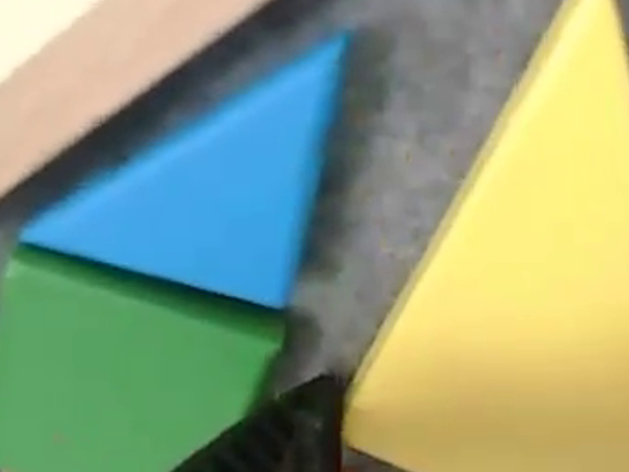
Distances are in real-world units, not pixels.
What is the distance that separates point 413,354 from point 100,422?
1.73 inches

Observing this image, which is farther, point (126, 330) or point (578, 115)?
point (126, 330)

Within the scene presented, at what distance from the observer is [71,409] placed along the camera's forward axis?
0.12 metres

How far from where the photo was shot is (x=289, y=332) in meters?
0.11

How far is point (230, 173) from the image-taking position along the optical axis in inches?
3.82

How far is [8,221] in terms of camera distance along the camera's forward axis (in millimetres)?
113

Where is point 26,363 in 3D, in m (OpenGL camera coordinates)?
(-0.037, -0.017, -0.112)

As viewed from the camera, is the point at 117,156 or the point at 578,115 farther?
the point at 117,156

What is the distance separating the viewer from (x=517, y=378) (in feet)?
0.33

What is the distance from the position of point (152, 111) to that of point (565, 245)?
5.1cm

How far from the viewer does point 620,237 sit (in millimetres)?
91

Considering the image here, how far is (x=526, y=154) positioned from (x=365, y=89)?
0.81 inches

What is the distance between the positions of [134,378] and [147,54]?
0.143 ft

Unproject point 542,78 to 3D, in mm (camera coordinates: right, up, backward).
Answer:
(24, 16, -86)

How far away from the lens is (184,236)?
0.333 ft

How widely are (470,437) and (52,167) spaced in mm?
63

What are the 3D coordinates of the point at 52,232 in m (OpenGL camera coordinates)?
(-0.031, 0.000, -0.104)

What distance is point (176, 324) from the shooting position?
0.351 feet

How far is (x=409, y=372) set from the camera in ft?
0.34

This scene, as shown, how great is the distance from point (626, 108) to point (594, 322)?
0.084ft
